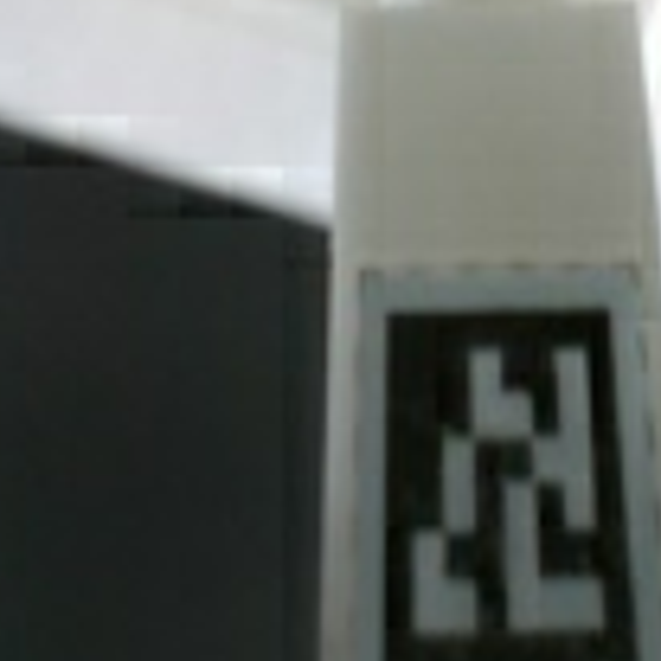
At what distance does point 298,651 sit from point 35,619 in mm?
69

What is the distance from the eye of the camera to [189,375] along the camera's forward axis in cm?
23.9

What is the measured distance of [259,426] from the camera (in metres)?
0.245

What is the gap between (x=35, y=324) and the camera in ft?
0.771

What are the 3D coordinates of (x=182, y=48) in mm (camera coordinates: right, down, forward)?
(-23, -25, 165)

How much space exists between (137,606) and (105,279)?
6.9cm

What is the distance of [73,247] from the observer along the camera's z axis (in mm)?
224

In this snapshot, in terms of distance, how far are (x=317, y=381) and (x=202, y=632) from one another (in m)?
0.067

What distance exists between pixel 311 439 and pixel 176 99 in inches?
3.43

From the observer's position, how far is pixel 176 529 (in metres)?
0.262

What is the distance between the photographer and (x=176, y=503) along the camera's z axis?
10.18 inches

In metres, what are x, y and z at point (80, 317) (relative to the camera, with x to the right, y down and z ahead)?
(-0.055, -0.002, 0.233)

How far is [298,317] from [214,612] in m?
0.070

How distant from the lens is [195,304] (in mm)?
229

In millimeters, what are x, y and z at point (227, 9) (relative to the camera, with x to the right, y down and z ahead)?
(-16, -28, 161)

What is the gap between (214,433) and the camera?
0.247 meters

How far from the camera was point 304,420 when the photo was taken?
0.243 meters
